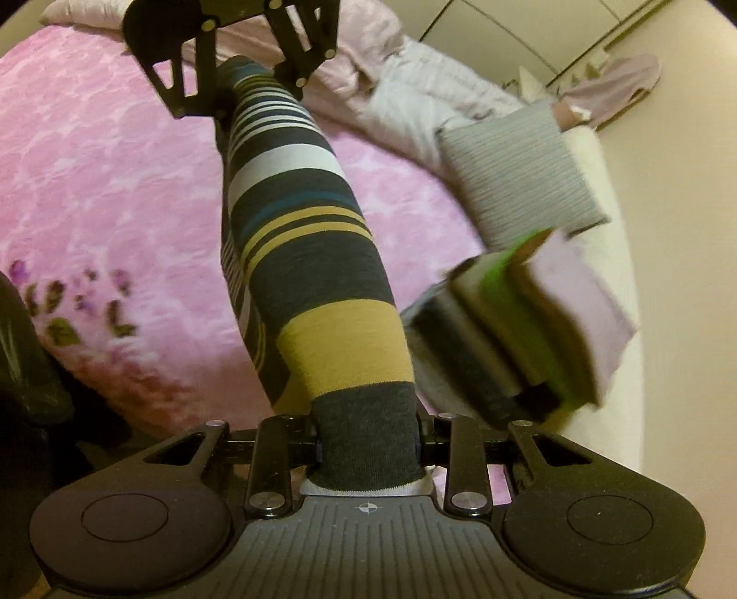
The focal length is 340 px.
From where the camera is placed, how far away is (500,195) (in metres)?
0.841

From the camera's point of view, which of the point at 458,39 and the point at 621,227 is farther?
the point at 458,39

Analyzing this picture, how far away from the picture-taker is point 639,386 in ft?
1.946

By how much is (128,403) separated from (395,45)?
1219 millimetres

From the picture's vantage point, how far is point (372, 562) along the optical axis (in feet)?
0.136

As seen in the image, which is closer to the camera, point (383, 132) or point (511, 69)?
point (383, 132)

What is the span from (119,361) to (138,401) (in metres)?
0.073

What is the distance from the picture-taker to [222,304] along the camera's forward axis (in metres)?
0.567

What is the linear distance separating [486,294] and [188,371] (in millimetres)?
474

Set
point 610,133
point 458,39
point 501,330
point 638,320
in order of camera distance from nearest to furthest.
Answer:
point 501,330 < point 638,320 < point 610,133 < point 458,39

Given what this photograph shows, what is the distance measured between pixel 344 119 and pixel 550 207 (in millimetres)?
616

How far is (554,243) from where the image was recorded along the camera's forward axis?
466 mm

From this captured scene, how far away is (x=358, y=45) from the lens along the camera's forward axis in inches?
25.44

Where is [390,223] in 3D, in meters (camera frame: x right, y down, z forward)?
(0.068, -0.235, 0.832)

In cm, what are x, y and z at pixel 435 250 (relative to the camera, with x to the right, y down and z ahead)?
(18.9, -17.2, 86.1)

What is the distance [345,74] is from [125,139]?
54.9 centimetres

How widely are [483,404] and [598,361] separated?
208 millimetres

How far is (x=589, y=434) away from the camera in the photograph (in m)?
0.554

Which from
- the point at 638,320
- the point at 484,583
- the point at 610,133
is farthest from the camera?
the point at 610,133

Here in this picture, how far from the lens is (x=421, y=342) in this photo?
553mm

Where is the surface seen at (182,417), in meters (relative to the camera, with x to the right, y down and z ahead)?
(-0.283, 0.158, 0.460)

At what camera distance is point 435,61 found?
3.075ft

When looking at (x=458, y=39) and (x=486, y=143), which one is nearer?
(x=486, y=143)
